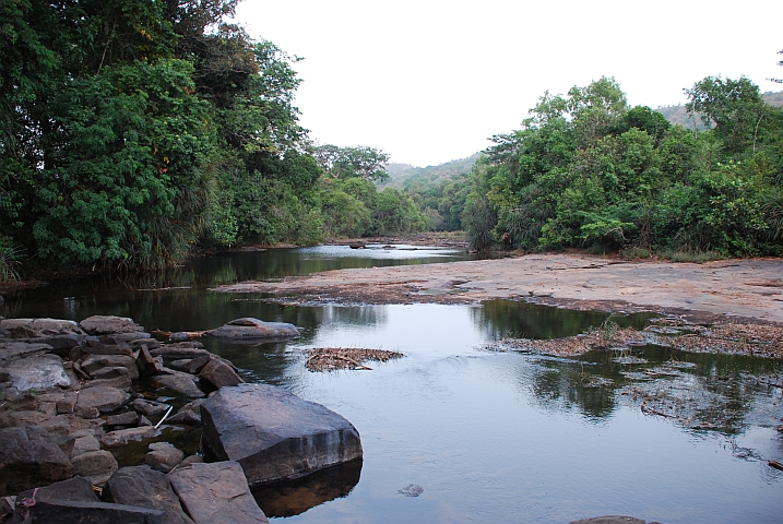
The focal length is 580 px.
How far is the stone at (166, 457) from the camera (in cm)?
530.1
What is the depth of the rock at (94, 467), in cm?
502.0
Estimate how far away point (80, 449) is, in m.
5.438
